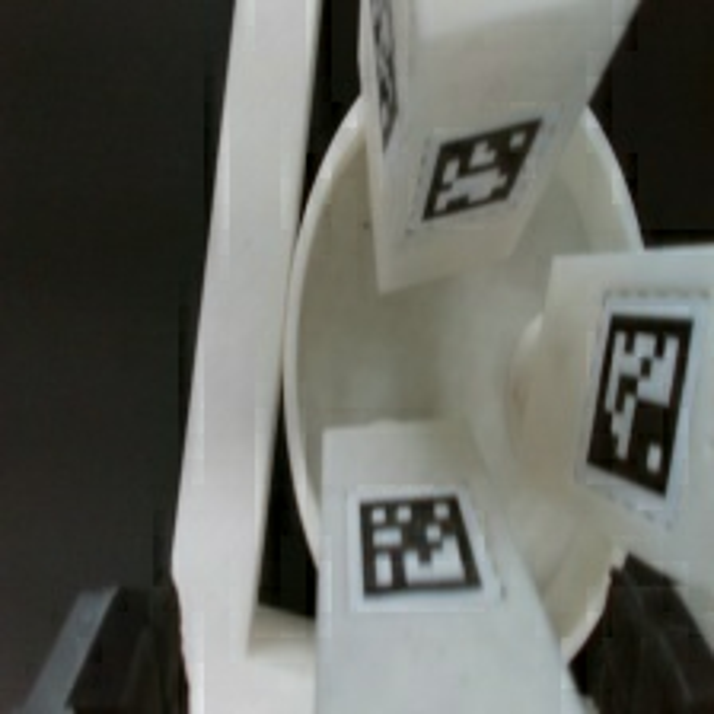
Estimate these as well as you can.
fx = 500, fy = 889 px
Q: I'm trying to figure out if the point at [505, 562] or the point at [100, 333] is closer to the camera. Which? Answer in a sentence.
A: That's the point at [505, 562].
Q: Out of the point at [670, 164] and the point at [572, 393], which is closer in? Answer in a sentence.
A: The nearer one is the point at [572, 393].
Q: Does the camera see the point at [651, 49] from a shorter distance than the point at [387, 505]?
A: no
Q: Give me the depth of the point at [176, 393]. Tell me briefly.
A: 152 mm, roughly.
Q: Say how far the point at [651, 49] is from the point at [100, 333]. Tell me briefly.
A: About 184 mm apart.
